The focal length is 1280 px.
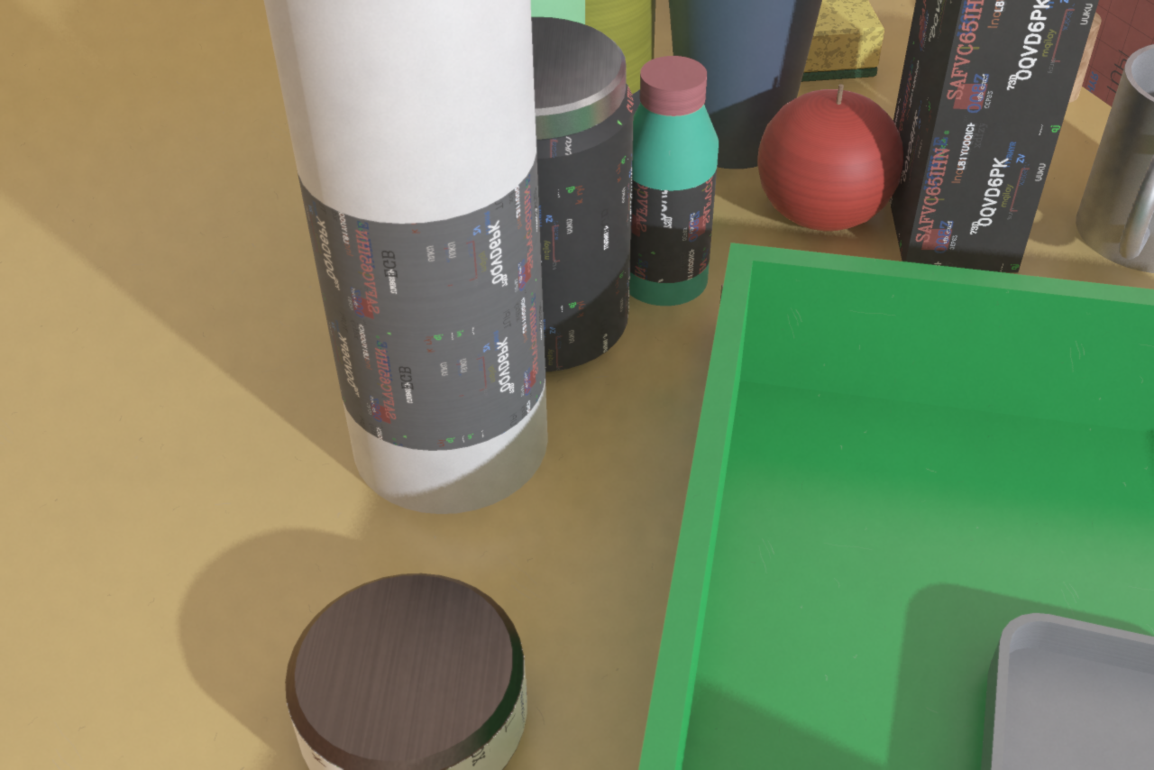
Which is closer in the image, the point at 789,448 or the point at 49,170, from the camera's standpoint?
the point at 789,448

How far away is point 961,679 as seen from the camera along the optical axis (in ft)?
1.587

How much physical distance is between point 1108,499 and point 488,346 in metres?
0.274

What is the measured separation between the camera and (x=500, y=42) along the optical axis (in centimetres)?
41.1

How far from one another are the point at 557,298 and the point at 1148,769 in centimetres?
29.8

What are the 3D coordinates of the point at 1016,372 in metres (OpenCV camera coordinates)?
(0.194, -0.005, 0.565)

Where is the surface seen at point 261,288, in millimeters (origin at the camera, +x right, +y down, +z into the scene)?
(-162, -49, 657)

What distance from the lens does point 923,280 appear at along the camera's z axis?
54.0 centimetres

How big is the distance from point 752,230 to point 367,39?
13.24 inches

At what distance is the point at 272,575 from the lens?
0.526m

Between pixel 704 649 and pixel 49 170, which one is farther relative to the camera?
pixel 49 170

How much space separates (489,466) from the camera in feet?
1.754

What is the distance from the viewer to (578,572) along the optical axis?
0.525m

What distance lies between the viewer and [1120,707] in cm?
47.1

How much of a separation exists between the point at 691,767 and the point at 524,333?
17.5 cm

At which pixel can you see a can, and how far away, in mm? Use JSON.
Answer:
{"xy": [408, 679], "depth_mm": 449}

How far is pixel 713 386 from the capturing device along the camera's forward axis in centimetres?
49.5
